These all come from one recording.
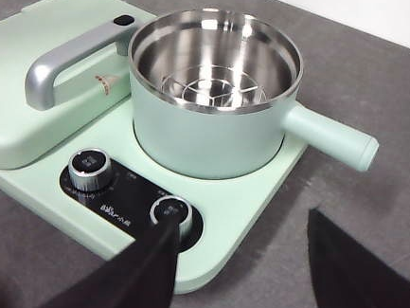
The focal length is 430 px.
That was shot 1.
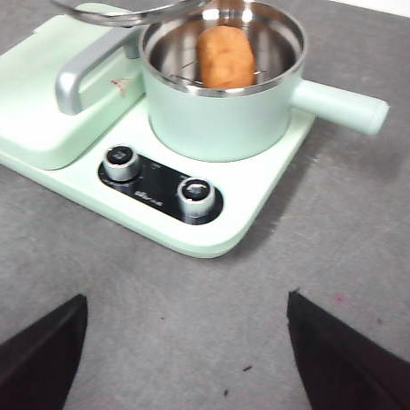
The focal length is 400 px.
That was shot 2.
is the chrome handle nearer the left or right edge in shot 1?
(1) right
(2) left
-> (2)
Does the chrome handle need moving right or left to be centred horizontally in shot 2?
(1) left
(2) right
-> (2)
